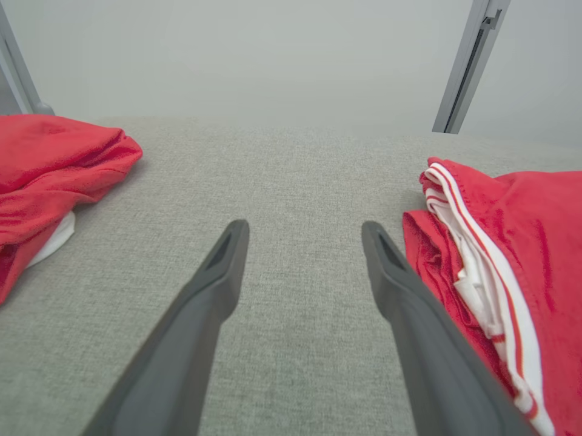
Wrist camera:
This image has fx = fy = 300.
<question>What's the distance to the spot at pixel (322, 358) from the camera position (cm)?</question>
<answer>Around 14.9cm.</answer>
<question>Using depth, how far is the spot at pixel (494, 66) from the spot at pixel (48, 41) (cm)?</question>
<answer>Around 97.6cm.</answer>
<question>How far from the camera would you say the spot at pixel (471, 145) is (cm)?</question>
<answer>Around 32.0cm.</answer>
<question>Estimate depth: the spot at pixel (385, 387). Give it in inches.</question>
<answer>Around 5.5in.</answer>
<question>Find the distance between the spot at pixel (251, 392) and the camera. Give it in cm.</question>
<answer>Around 13.9cm.</answer>
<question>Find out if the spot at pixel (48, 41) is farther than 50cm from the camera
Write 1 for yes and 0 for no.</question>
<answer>1</answer>
